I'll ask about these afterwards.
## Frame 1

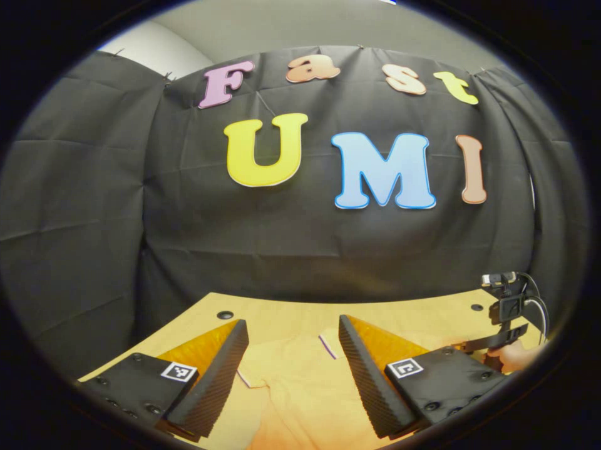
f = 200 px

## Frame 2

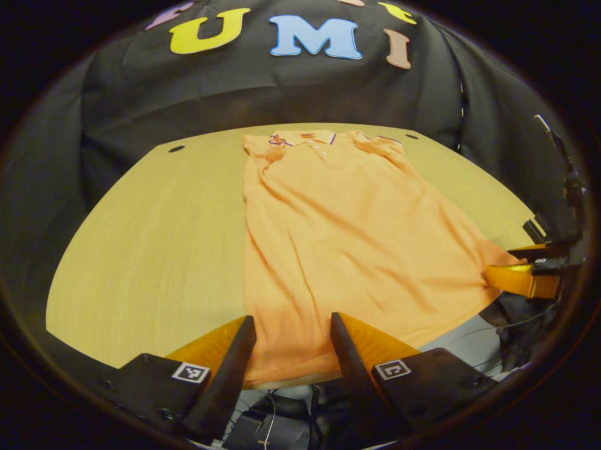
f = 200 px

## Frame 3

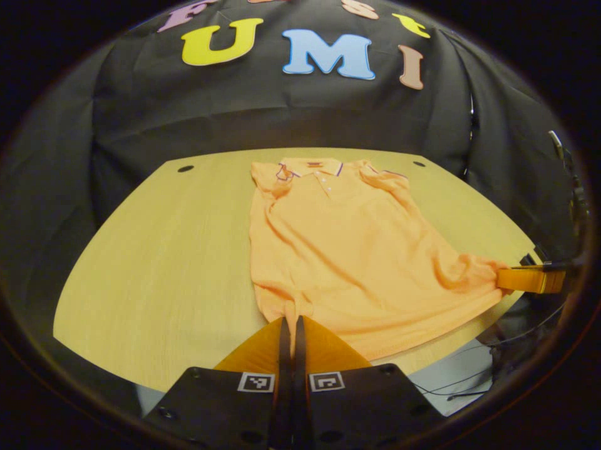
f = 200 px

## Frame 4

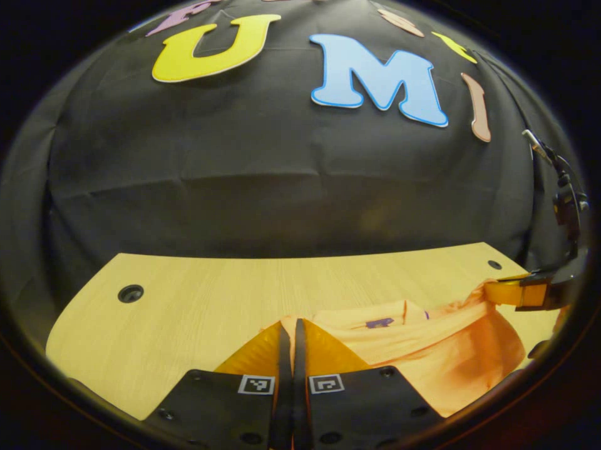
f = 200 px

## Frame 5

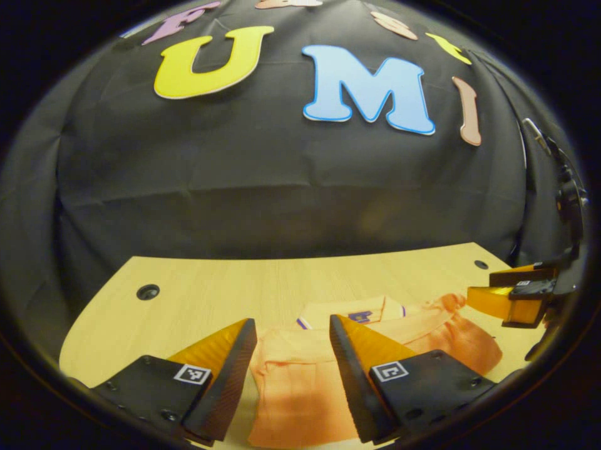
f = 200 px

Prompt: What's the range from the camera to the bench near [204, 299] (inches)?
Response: Approximately 12.6 inches.

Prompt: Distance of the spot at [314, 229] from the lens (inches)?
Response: 20.3 inches, roughly.

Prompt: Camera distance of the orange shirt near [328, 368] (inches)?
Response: I'd estimate 7.5 inches.

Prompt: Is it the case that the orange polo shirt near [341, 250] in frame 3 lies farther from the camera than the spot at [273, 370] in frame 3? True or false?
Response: true

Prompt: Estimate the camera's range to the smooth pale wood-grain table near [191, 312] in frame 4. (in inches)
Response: The smooth pale wood-grain table near [191, 312] in frame 4 sits about 9.3 inches away.

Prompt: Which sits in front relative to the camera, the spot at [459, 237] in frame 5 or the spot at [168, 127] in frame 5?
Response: the spot at [168, 127] in frame 5

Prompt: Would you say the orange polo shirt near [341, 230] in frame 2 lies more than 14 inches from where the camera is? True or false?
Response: false

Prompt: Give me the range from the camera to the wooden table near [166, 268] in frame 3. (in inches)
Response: The wooden table near [166, 268] in frame 3 sits about 9.3 inches away.

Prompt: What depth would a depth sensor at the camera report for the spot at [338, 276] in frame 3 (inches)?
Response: I'd say 9.6 inches.

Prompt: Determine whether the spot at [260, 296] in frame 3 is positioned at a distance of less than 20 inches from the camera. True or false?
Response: true

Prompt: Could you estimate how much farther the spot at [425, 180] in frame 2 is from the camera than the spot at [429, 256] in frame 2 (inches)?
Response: 5.9 inches, approximately.

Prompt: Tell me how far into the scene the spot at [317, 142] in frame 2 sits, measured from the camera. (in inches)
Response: About 18.3 inches.

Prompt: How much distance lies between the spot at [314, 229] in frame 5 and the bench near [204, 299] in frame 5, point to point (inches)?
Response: 12.8 inches or so.

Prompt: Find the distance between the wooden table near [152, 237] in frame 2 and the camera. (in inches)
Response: Its depth is about 8.5 inches.

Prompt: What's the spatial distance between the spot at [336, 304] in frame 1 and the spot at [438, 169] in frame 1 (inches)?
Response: My estimate is 28.4 inches.

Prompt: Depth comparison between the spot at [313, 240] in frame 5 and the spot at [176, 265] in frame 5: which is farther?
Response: The spot at [313, 240] in frame 5 is further away.

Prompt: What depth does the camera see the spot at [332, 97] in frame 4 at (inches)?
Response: Around 14.0 inches.

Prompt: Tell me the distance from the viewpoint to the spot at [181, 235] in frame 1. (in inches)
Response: Looks like 32.0 inches.

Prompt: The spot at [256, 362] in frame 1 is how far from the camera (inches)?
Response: The spot at [256, 362] in frame 1 sits about 14.0 inches away.

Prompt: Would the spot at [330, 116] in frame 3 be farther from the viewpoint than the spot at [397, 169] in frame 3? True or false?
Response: true

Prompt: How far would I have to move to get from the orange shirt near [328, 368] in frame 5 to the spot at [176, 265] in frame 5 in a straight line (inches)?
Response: Straight line: 16.6 inches.

